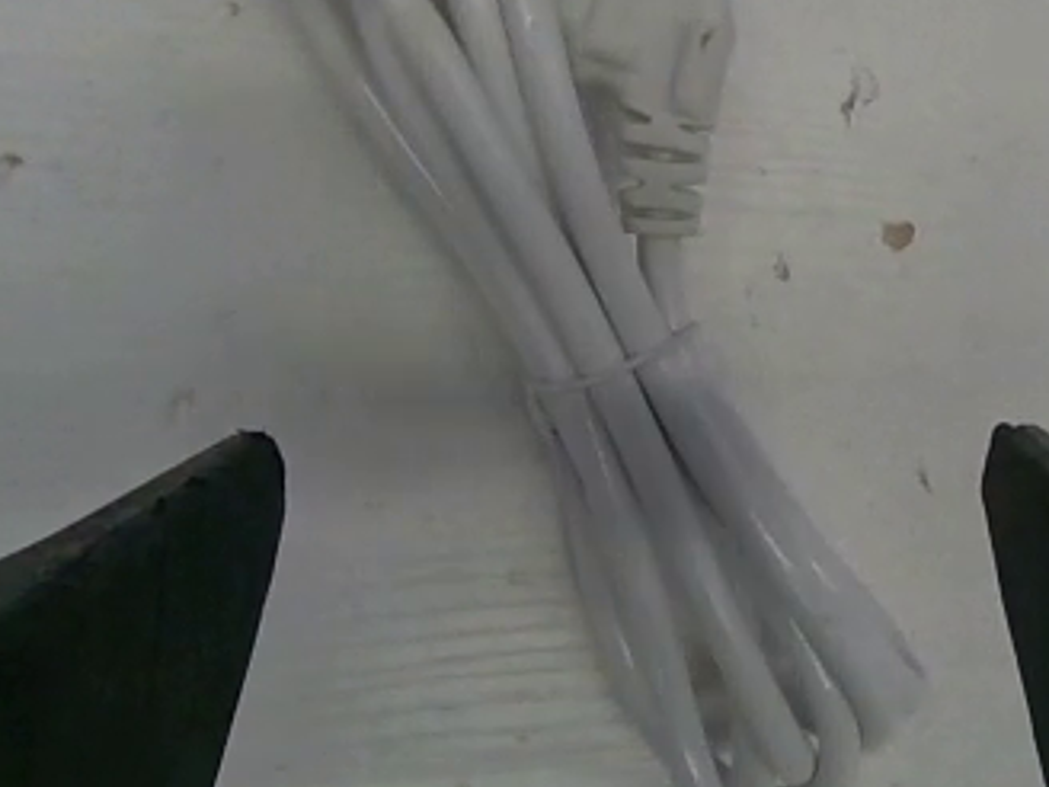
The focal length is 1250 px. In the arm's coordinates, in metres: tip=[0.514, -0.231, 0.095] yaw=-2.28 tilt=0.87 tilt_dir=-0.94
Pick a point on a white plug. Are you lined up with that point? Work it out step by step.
White plug: at (634, 14)
Where the gripper would land if it went straight down: (566, 398)
Error right in the picture ≈ 0.009 m
Error up in the picture ≈ 0.059 m
Picture right, in the arm's axes = (cos(yaw), sin(yaw)) = (cos(-2.28), sin(-2.28)) = (-0.651, -0.759)
Picture up, in the arm's axes = (-sin(yaw), cos(yaw)) = (0.759, -0.651)
Move = error right * picture right + error up * picture up = 0.009 * (-0.651, -0.759) + 0.059 * (0.759, -0.651) = (0.039, -0.045) m
Goal = tip + move = (0.514, -0.231) + (0.039, -0.045) = (0.553, -0.276) m
Length of the move = sqrt(0.039^2 + (-0.045)^2) = 0.060 m
Lined up (within 0.02 m)? 0.060 >= 0.02, so no
